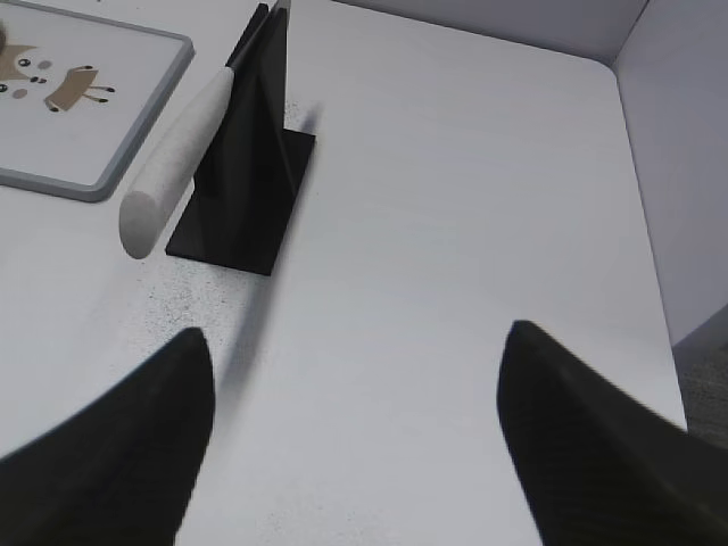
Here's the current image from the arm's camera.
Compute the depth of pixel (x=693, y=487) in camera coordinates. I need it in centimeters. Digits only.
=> 6.4
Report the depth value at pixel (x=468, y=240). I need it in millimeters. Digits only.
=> 464
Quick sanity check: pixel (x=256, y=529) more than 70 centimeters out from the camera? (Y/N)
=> N
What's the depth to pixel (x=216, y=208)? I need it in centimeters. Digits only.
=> 36.3
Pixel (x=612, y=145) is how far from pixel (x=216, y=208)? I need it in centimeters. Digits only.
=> 40.8
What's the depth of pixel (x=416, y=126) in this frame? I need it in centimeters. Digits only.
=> 54.2
